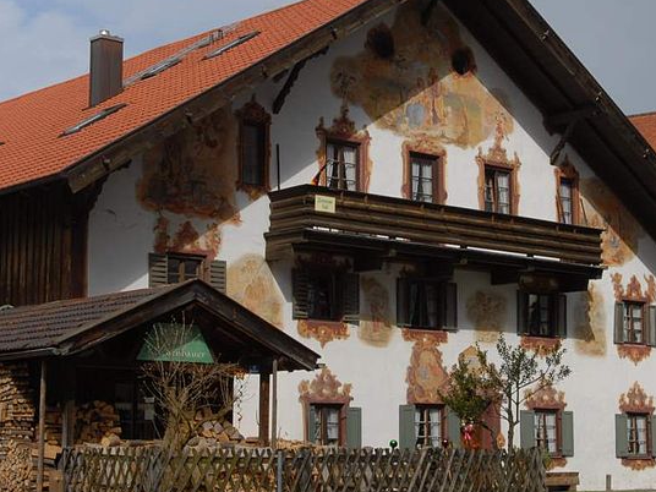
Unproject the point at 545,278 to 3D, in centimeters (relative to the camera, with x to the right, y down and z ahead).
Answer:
(514, 77, 3682)

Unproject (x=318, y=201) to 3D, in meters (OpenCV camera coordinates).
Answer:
(-0.18, -0.88, 30.65)

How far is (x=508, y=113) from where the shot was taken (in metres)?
37.0

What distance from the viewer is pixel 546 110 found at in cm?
3788

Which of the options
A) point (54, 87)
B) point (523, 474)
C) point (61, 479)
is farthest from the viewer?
point (54, 87)

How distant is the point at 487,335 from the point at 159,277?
939cm

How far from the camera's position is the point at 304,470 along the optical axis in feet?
78.4

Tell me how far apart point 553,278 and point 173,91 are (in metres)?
11.1

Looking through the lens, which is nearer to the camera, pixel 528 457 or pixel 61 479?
pixel 61 479

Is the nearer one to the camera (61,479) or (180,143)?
(61,479)

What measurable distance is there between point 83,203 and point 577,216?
577 inches

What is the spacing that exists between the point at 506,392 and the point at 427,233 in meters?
3.72

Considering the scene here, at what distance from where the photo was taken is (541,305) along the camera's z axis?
37.3m

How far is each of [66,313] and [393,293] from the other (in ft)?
34.5

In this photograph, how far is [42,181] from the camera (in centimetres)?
2676

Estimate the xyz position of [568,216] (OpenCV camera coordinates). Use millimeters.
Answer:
(5897, -735, 38140)

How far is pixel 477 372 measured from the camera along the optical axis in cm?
3445

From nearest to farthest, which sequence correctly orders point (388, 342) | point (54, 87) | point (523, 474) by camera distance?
1. point (523, 474)
2. point (388, 342)
3. point (54, 87)

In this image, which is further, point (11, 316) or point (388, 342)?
point (388, 342)

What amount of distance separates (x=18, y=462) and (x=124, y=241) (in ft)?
20.0

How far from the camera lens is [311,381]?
31.8 m

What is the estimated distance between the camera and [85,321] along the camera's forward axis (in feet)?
77.6

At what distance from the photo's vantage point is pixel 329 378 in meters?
32.1
